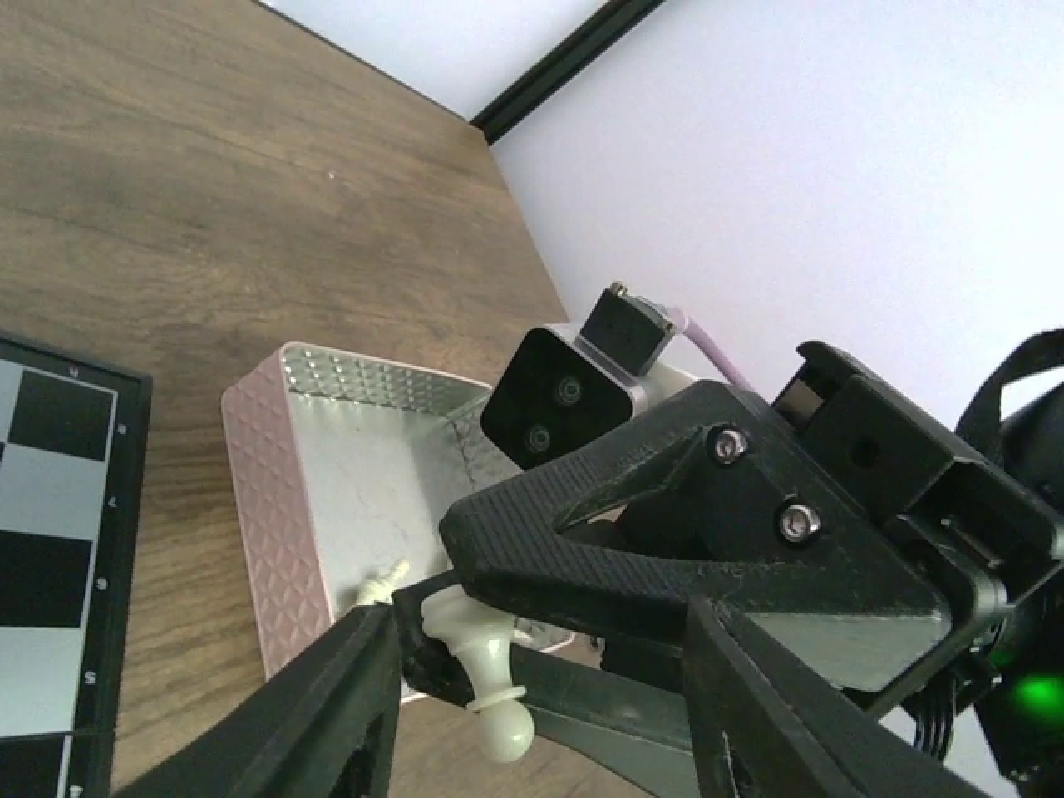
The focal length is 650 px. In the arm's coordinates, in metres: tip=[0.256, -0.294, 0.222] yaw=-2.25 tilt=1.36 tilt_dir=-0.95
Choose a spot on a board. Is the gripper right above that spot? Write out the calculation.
Board: at (72, 411)
Where the gripper would land: (542, 641)
Error right in the picture ≈ -0.049 m
Error up in the picture ≈ 0.133 m
Picture right, in the arm's axes = (cos(yaw), sin(yaw)) = (cos(-2.25), sin(-2.25)) = (-0.628, -0.778)
Picture up, in the arm's axes = (-sin(yaw), cos(yaw)) = (0.778, -0.628)
Move = error right · picture right + error up · picture up = -0.049 · (-0.628, -0.778) + 0.133 · (0.778, -0.628) = (0.134, -0.045) m
Goal = tip + move = (0.256, -0.294) + (0.134, -0.045) = (0.390, -0.339) m
Length of the move = √(0.134² + (-0.045)²) = 0.141 m
Lined up (within 0.02 m)? 0.141 ≥ 0.02, so no
